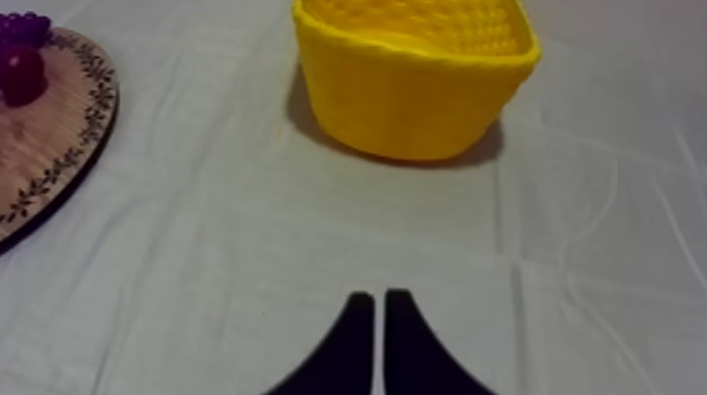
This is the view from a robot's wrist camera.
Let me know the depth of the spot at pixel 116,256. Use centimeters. ~29.7 cm
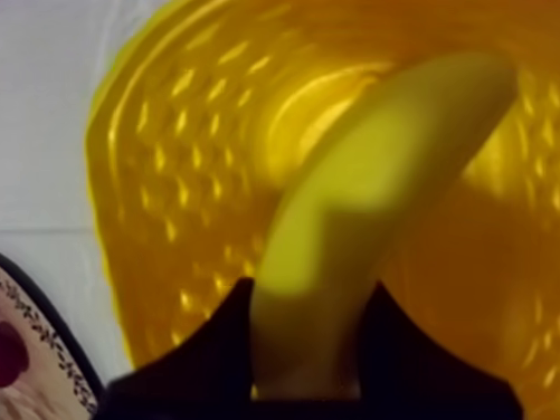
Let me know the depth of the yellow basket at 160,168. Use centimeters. ~16.4 cm
